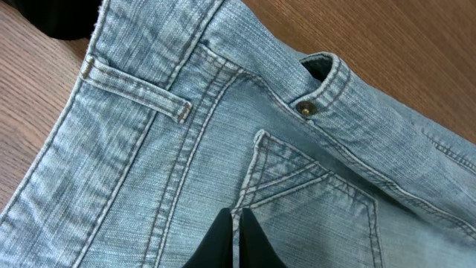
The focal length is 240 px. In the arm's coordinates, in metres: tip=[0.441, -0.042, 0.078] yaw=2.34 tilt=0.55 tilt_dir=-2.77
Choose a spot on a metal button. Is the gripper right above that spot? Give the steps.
Metal button: at (306, 107)
Where the gripper would land: (212, 188)
Offset right in the picture ~ 0.046 m
Offset up in the picture ~ 0.052 m
Picture right, in the arm's axes = (cos(yaw), sin(yaw)) = (cos(2.34), sin(2.34)) = (-0.696, 0.718)
Picture up, in the arm's axes = (-sin(yaw), cos(yaw)) = (-0.718, -0.696)
Move = offset right * picture right + offset up * picture up = 0.046 * (-0.696, 0.718) + 0.052 * (-0.718, -0.696) = (-0.069, -0.003) m
New position = tip + move = (0.441, -0.042) + (-0.069, -0.003) = (0.372, -0.045) m
Distance to move = sqrt((-0.069)**2 + (-0.003)**2) = 0.069 m
Lined up (within 0.02 m)? 0.069 >= 0.02, so no
